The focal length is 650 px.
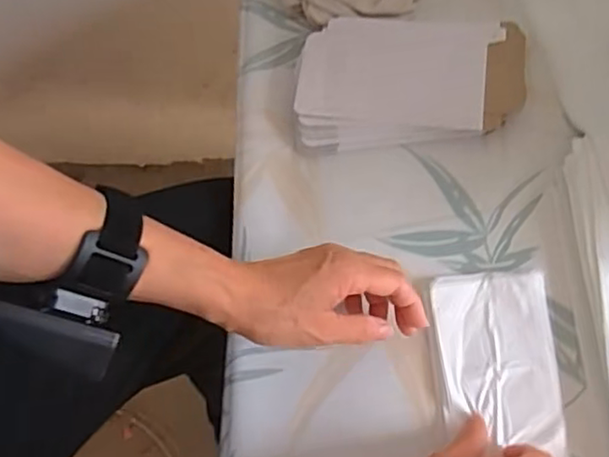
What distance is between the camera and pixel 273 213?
528 mm

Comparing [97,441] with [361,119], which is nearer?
[361,119]

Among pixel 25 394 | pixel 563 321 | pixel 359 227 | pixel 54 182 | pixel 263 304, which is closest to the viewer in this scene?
pixel 54 182

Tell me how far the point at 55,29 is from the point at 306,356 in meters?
0.526

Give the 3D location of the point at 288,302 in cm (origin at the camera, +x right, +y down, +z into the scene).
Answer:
(-0.7, 4.5, 39.8)

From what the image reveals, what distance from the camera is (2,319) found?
366 millimetres

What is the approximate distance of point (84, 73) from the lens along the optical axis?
840 millimetres

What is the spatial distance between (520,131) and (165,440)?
65.8cm

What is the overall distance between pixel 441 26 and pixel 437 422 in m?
0.329

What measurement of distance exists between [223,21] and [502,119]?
37.9 cm

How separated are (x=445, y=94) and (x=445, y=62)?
0.115ft

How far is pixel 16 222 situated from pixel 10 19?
0.525m

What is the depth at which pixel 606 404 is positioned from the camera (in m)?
0.436

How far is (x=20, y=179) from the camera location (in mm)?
338

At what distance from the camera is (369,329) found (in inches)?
16.91

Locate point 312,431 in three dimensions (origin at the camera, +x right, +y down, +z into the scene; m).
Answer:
(0.009, 0.143, 0.464)

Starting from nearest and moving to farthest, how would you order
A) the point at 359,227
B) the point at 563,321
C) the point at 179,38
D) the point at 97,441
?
the point at 563,321, the point at 359,227, the point at 179,38, the point at 97,441

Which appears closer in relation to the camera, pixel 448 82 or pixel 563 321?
pixel 563 321

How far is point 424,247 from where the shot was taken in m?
0.500

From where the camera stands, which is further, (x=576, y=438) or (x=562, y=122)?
(x=562, y=122)

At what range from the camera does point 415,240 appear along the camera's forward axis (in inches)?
19.81

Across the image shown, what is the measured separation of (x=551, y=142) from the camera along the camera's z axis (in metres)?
0.507

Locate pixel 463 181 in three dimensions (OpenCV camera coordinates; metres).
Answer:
(0.129, -0.038, 0.511)
